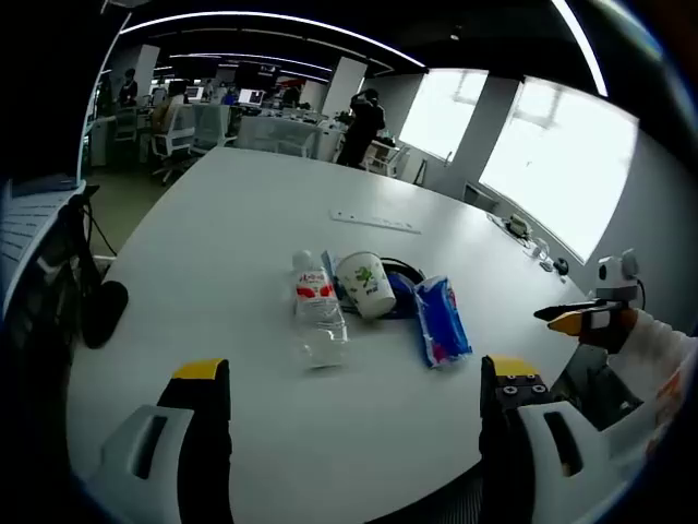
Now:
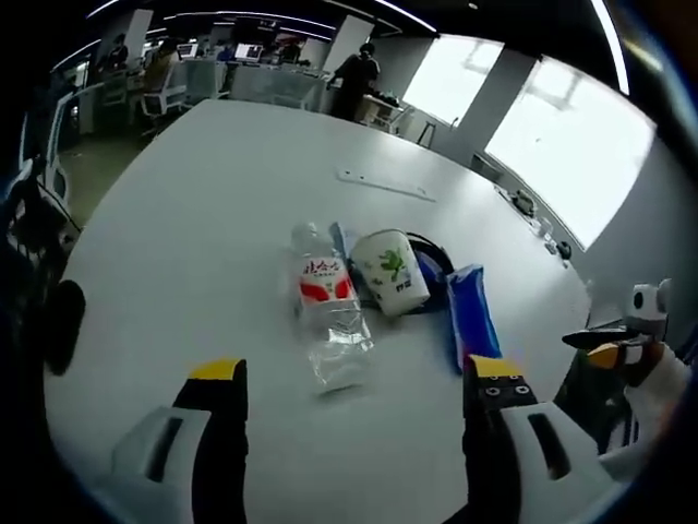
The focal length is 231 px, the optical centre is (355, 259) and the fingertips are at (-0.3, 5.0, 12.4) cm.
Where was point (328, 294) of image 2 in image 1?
[314, 293]
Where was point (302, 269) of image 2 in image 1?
[298, 279]
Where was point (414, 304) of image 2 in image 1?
[386, 308]
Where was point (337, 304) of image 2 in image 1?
[322, 302]
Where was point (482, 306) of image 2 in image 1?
[448, 311]
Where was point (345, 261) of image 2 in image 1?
[331, 277]
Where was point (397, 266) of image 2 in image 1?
[367, 277]
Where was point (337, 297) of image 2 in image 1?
[321, 295]
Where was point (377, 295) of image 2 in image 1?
[355, 300]
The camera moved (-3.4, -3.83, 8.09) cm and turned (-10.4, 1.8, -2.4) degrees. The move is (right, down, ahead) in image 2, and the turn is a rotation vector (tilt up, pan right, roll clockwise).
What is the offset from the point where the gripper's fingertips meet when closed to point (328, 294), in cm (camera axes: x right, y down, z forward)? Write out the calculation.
In image 1: (314, 293)
Lens distortion: small
Without the rotation = (314, 293) rotated by (10.4, -1.8, 2.4) degrees = (306, 249)
Shift in y = 249 - 294 = -45 px
Pixels from centre = 249 - 259 = -10 px
Depth = (focal length · move down - pixels from centre · move ahead) / shift = (231 · (-3.83) - (-10) · 8.09) / (-45) = (-884.73 - (-80.9)) / (-45) = -803.83 / (-45) = 17.9 cm
Right of the camera = (x - centre x) · depth / focal length = (328 - 355) · 17.9 / 231 = -2.1 cm
Down from the camera = (y - centre y) · depth / focal length = (294 - 259) · 17.9 / 231 = 2.7 cm
From the fingertips = (right, down, depth) - fingertips = (-2.1, 2.7, 17.9) - (-0.3, 5.0, 12.4) = (-1.8, -2.3, 5.5) cm
If I closed now, would that point be between the fingertips? no
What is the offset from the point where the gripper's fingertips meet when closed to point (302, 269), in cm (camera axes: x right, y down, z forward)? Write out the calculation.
In image 1: (298, 279)
Lens distortion: small
Without the rotation = (298, 279) rotated by (10.4, -1.8, 2.4) degrees = (290, 234)
Shift in y = 234 - 269 = -35 px
Pixels from centre = 234 - 259 = -25 px
Depth = (focal length · move down - pixels from centre · move ahead) / shift = (231 · (-3.83) - (-25) · 8.09) / (-35) = (-884.73 - (-202.25)) / (-35) = -682.48 / (-35) = 19.5 cm
Right of the camera = (x - centre x) · depth / focal length = (302 - 355) · 19.5 / 231 = -4.5 cm
Down from the camera = (y - centre y) · depth / focal length = (269 - 259) · 19.5 / 231 = 0.8 cm
From the fingertips = (right, down, depth) - fingertips = (-4.5, 0.8, 19.5) - (-0.3, 5.0, 12.4) = (-4.2, -4.2, 7.1) cm
If I closed now, would that point be between the fingertips? no
